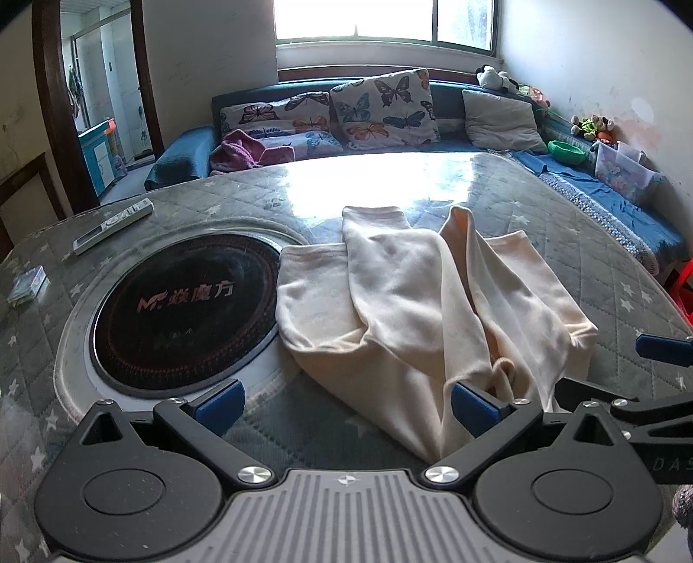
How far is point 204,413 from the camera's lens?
102mm

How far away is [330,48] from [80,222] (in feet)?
7.802

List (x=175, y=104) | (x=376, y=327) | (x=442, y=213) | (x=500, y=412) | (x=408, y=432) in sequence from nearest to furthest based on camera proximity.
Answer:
1. (x=500, y=412)
2. (x=408, y=432)
3. (x=376, y=327)
4. (x=442, y=213)
5. (x=175, y=104)

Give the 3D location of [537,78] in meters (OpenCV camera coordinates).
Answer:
(1.592, -1.902, 1.844)

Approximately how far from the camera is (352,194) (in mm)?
448

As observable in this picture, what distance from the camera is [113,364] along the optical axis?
0.780ft

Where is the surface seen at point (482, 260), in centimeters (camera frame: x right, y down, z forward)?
(11.4, -3.7, 25.6)

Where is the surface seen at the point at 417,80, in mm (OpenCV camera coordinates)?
(409, -1338, 1551)

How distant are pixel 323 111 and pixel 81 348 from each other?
1.740 m

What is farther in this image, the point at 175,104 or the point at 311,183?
the point at 175,104

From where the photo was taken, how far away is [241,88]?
1531 millimetres

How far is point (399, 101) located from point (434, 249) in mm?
1758

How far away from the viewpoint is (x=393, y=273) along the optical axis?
0.933 feet

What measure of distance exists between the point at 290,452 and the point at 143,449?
0.466 ft

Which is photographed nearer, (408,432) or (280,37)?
(408,432)

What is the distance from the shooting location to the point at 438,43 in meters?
2.077

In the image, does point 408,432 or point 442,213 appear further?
point 442,213

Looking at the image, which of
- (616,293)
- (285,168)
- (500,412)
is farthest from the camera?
(285,168)

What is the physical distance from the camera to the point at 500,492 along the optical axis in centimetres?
5.2

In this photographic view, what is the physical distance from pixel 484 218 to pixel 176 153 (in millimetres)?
1274

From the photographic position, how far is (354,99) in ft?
5.111

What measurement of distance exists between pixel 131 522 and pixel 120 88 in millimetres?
4672

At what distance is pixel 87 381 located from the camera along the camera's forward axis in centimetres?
22.0
